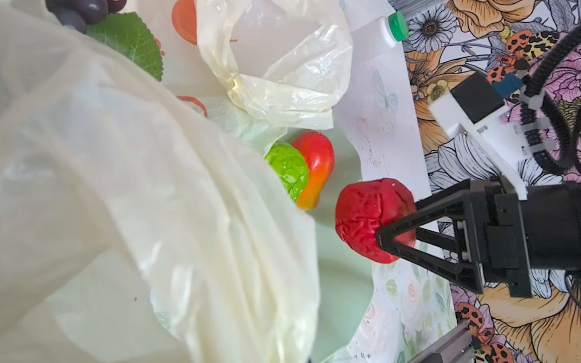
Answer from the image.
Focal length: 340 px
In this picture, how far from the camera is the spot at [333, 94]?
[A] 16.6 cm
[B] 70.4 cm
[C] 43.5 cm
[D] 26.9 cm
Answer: D
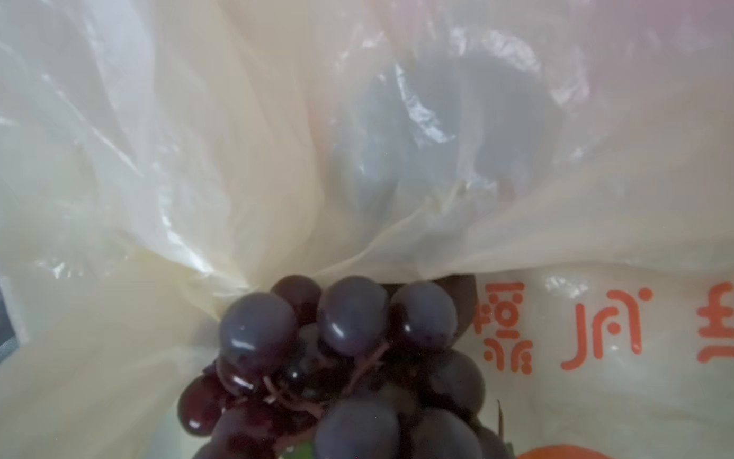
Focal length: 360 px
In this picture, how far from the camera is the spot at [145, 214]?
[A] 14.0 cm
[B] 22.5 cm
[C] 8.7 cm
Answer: C
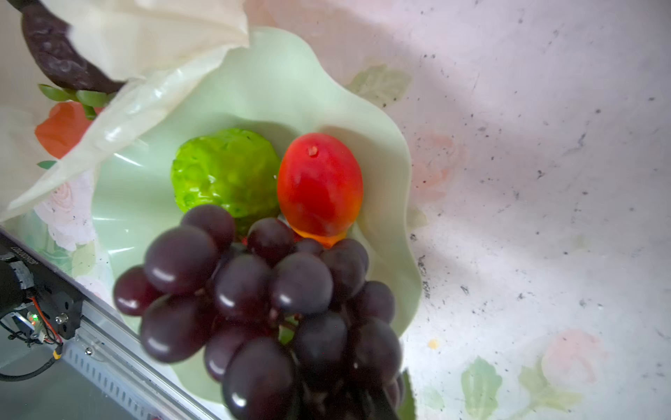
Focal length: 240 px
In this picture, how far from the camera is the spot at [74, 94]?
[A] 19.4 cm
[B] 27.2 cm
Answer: A
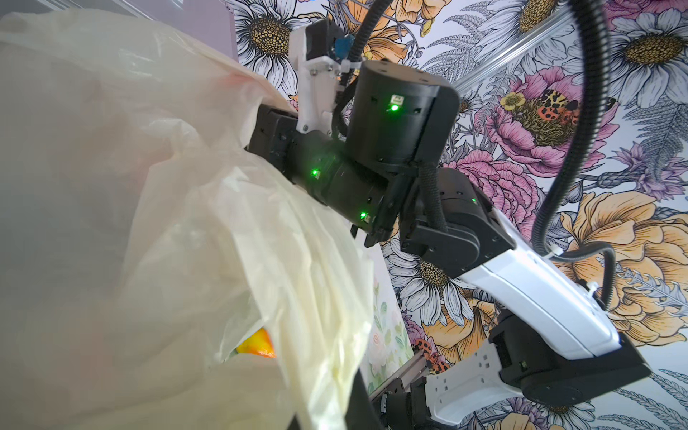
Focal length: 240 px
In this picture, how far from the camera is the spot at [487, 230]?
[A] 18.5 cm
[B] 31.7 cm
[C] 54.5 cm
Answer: A
